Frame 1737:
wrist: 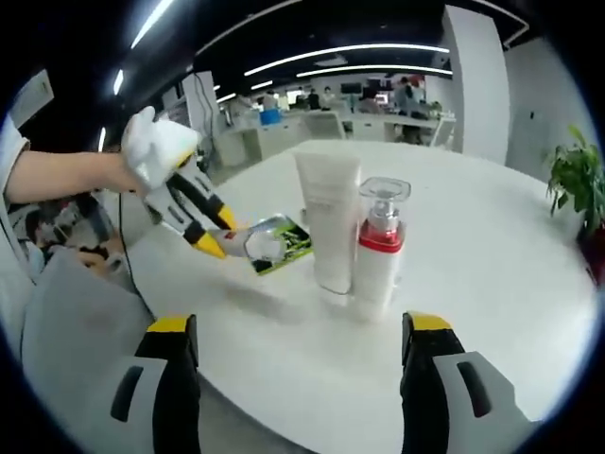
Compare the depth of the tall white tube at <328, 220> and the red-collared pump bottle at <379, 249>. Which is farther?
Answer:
The tall white tube
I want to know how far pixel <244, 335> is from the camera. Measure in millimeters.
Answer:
227 mm
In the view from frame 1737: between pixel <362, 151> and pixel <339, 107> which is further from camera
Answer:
Pixel <339, 107>
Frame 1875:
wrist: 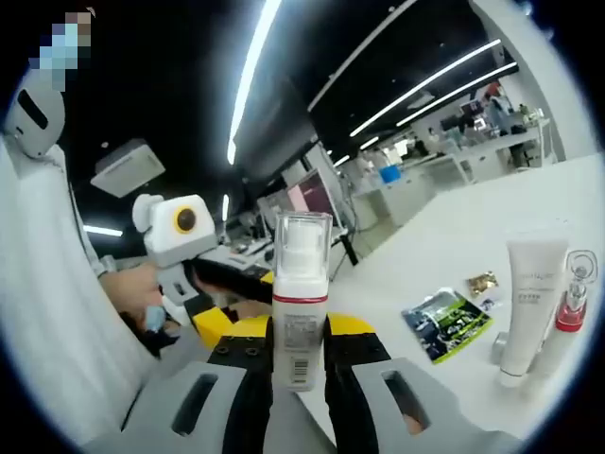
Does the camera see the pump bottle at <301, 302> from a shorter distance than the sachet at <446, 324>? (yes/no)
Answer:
Yes
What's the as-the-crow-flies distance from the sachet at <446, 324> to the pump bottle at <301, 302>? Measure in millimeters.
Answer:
310 mm
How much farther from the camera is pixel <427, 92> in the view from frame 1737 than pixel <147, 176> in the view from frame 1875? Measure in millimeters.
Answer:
676 mm
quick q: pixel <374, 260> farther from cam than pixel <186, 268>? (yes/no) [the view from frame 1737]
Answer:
No
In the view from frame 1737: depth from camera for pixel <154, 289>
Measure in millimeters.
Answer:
311 mm
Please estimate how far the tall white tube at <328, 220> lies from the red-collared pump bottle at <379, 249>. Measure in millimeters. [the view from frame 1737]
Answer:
52 mm
